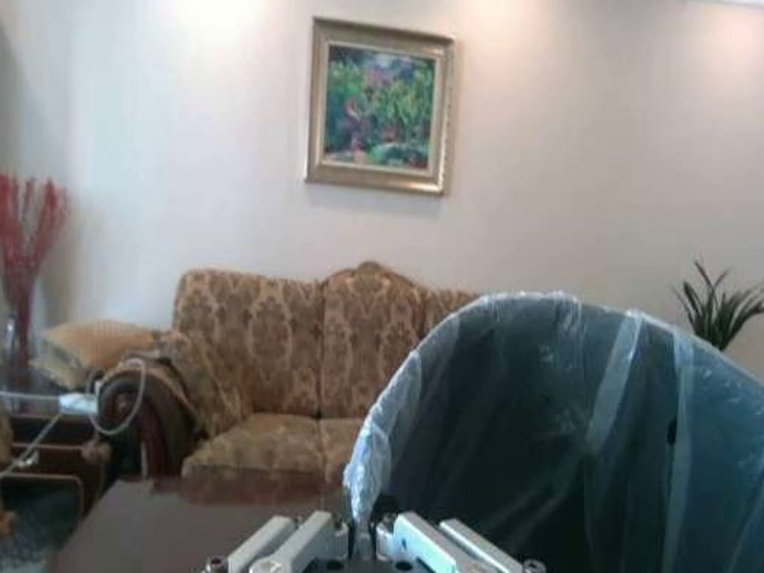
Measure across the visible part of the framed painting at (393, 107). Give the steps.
Actual span ~ 78.7 cm
Edge pixels: (310, 102), (450, 111)
Span in the image = sqrt((450 - 310)**2 + (111 - 102)**2) = 140 px
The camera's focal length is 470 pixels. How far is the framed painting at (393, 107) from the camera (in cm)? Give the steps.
Distance from the camera = focal length * actual span / span in the image = 470 * 78.7 / 140 = 264.2 cm
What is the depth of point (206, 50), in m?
2.570
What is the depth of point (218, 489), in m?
1.321
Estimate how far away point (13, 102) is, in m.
2.507
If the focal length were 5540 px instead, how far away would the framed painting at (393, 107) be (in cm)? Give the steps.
Distance from the camera = focal length * actual span / span in the image = 5540 * 78.7 / 140 = 3114.3 cm
